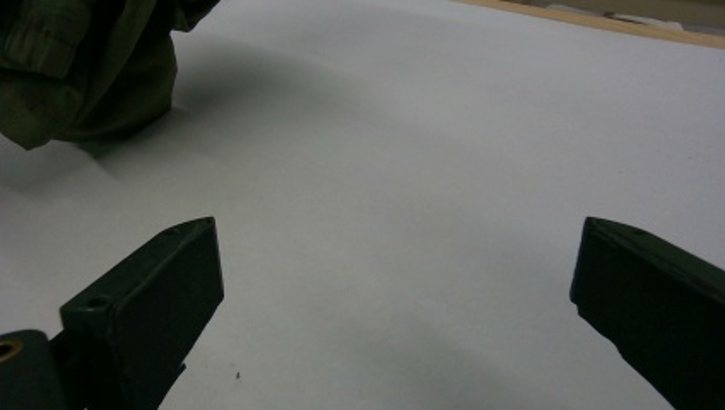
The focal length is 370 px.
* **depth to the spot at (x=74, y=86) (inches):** 7.3
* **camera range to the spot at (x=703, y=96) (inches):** 9.6
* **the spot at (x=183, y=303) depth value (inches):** 2.9
